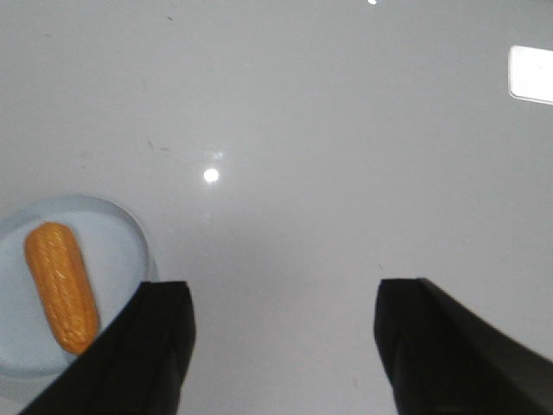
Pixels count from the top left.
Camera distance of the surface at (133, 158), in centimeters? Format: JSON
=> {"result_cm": 49.2}
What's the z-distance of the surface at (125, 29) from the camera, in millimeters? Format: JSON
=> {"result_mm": 583}
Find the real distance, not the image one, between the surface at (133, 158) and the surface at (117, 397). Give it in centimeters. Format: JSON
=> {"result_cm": 44.9}
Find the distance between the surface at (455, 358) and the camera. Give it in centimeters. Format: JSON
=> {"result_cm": 8.1}
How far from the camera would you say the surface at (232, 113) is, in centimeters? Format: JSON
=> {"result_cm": 52.5}
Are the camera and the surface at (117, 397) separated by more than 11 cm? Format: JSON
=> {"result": false}
